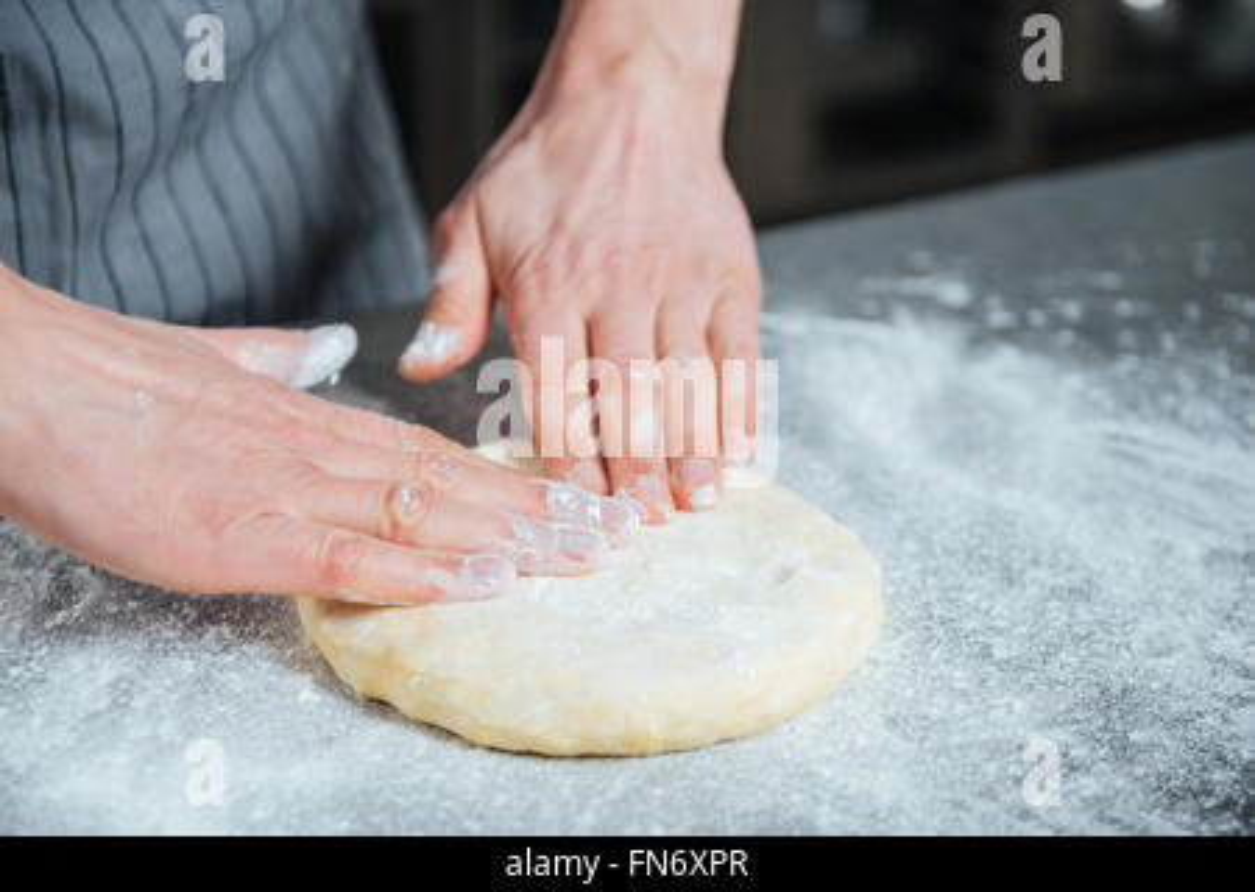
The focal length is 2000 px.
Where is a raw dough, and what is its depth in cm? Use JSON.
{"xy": [631, 634], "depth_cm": 77.2}
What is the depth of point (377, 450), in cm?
82.9
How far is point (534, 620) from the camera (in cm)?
77.9
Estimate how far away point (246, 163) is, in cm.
104.8
